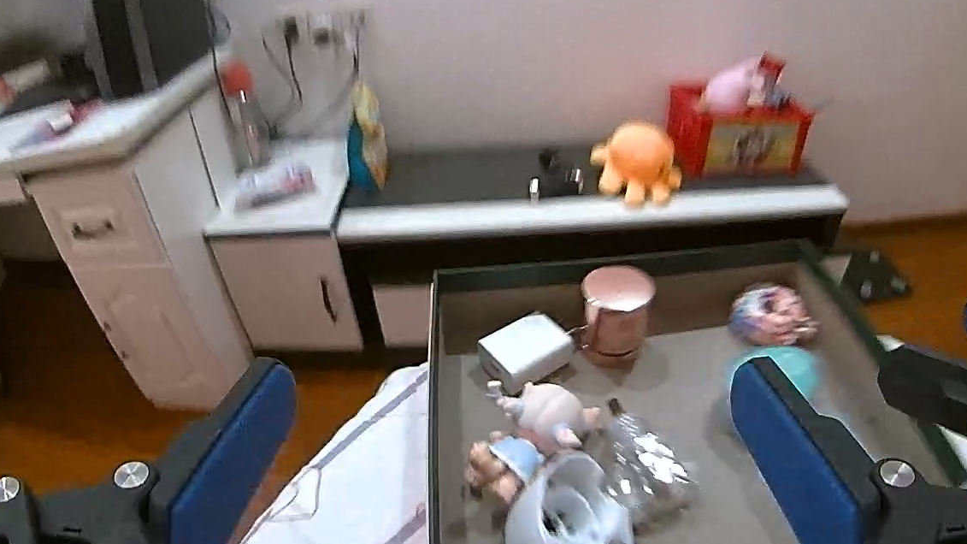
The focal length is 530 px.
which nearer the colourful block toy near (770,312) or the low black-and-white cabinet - The colourful block toy
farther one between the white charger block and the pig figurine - The white charger block
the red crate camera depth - 1.14 m
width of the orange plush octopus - 0.17 m
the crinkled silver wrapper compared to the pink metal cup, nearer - The crinkled silver wrapper
